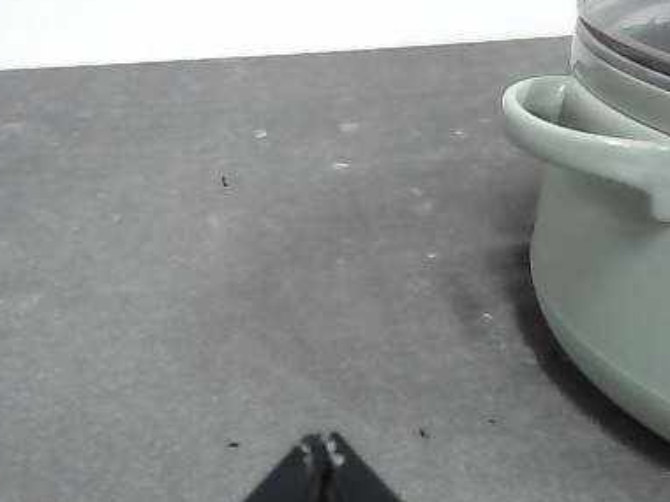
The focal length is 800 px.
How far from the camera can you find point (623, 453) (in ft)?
0.974

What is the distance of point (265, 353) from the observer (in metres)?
0.357

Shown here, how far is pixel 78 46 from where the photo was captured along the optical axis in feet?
2.459

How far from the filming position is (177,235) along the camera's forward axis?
0.458m

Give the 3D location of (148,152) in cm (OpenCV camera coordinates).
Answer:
(-13.1, -6.9, 56.7)

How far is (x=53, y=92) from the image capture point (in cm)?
68.8

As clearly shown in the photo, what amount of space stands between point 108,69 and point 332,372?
499mm

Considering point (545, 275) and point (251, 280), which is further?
point (251, 280)

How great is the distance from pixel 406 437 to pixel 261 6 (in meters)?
0.551

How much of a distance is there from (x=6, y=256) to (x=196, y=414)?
0.597 ft

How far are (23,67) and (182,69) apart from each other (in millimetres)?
150

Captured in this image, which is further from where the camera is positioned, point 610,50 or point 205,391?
point 205,391

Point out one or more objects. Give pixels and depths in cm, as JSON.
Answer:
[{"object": "table", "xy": [62, 316], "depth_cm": 38.5}]

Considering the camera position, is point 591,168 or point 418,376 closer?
point 591,168

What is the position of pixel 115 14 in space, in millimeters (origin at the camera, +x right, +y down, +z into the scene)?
(-200, -214, 742)

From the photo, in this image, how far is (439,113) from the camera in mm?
626

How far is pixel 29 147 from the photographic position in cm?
57.8

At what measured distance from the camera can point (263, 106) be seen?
2.117 feet
